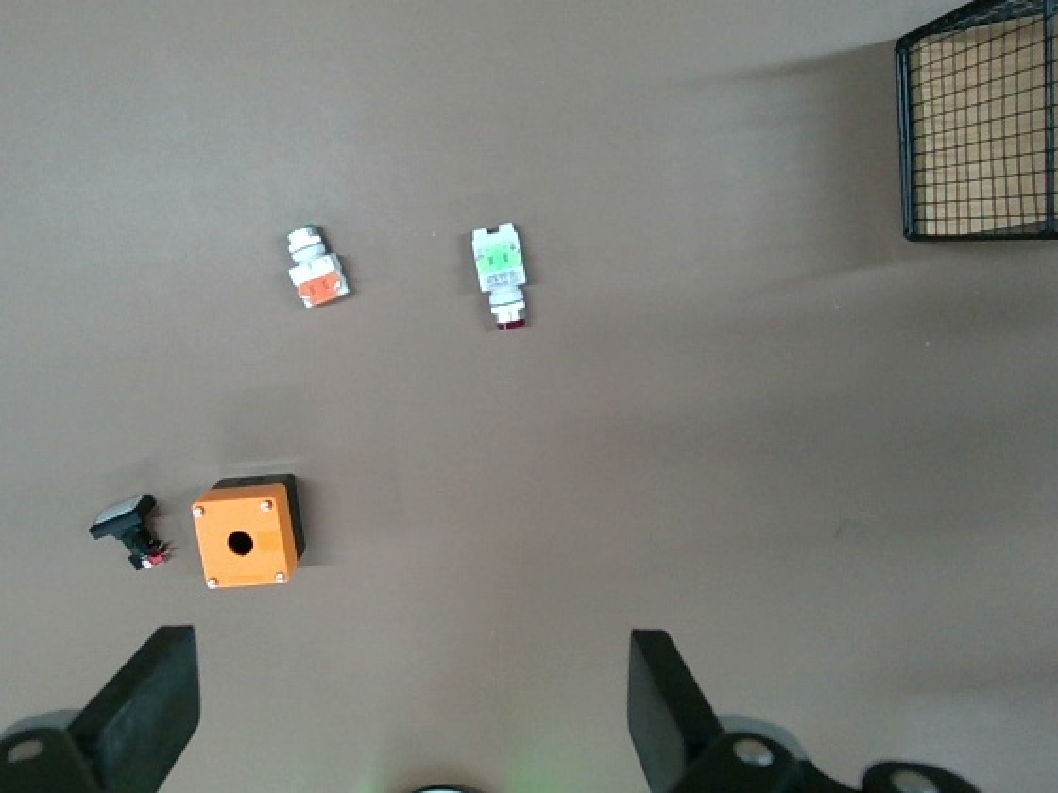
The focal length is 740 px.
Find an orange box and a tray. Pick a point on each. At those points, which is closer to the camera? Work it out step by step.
Orange box: at (242, 531), depth ≈ 61.5 cm
Tray: at (981, 114), depth ≈ 52.6 cm
Comparison: 52.6 < 61.5
Closer to the camera: tray
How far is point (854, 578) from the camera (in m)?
0.665
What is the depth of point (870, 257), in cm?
60.4
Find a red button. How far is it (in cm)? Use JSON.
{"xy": [501, 272], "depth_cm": 58.9}
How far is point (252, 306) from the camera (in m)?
0.631
